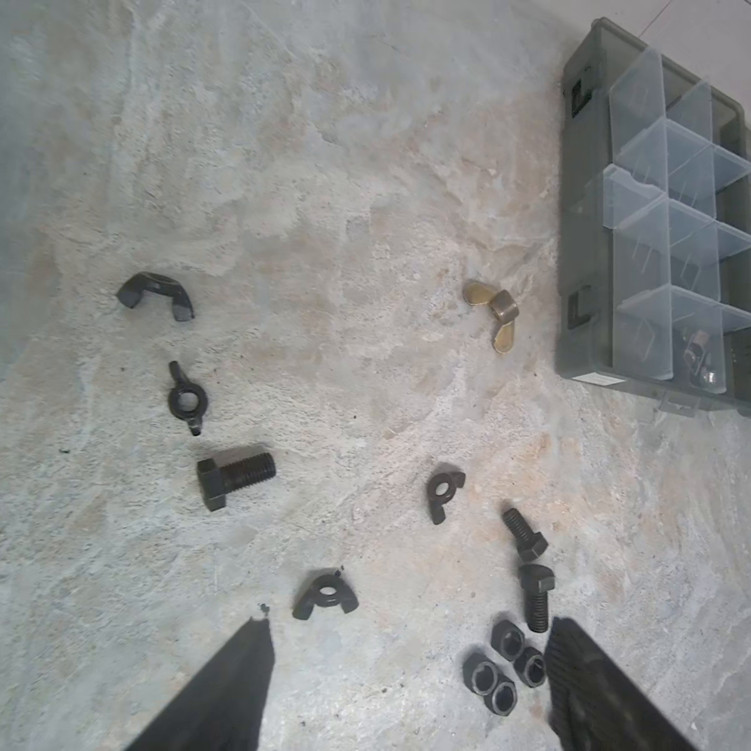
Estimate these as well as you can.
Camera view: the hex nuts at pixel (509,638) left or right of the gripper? right
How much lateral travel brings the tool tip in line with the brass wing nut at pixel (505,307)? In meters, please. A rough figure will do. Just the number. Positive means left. -0.08
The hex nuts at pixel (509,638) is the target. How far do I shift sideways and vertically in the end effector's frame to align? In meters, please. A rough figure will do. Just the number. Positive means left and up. [-0.07, -0.19]
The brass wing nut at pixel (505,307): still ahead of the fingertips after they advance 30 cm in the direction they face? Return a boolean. false
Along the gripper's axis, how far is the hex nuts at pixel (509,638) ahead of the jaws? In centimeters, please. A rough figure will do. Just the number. 13
